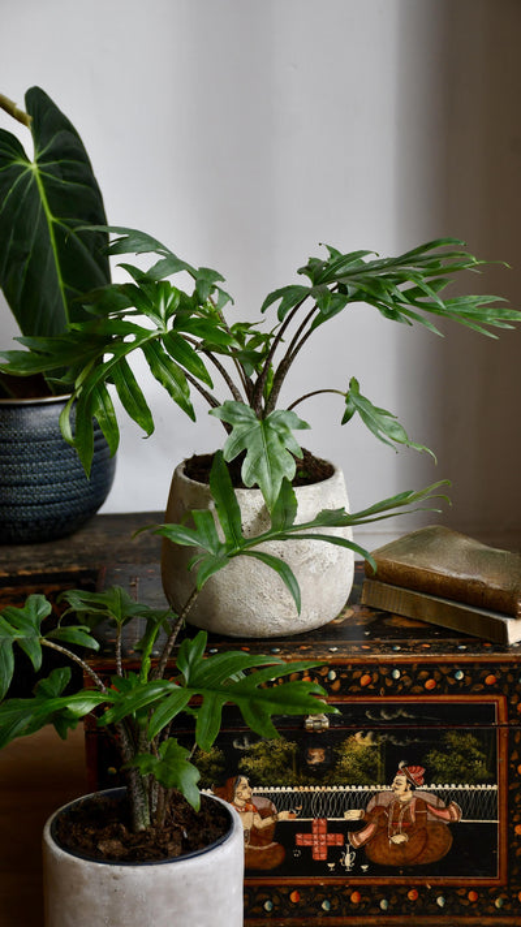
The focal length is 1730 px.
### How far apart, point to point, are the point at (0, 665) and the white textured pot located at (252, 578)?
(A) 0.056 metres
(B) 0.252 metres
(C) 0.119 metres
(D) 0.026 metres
B

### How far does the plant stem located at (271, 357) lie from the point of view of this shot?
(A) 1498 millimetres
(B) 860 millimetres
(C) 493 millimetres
A

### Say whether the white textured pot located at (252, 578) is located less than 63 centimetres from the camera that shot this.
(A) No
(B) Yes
A

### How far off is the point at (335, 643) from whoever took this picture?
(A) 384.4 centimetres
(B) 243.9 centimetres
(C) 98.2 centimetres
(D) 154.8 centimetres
D

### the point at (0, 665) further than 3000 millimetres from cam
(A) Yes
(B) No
B

